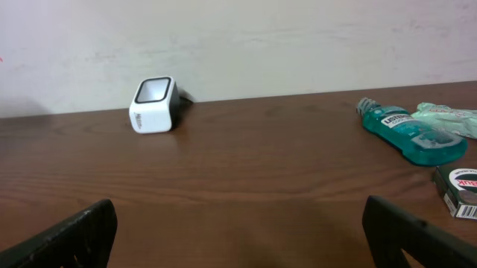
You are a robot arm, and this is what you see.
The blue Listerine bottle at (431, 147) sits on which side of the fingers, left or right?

right

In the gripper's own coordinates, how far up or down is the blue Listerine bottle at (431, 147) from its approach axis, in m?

down: 0.082

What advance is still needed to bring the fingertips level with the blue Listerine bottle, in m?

0.218

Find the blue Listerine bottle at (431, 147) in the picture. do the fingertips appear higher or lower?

lower

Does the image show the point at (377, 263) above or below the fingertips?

below

